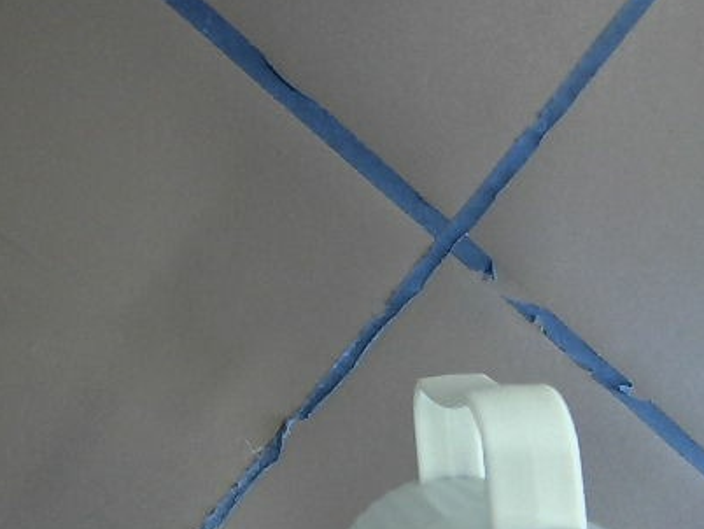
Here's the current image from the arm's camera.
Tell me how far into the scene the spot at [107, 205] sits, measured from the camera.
317 mm or so.
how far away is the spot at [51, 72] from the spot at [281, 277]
Best guess: 119 mm.
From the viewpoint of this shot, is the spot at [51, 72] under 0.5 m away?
yes
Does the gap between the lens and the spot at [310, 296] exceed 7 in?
yes
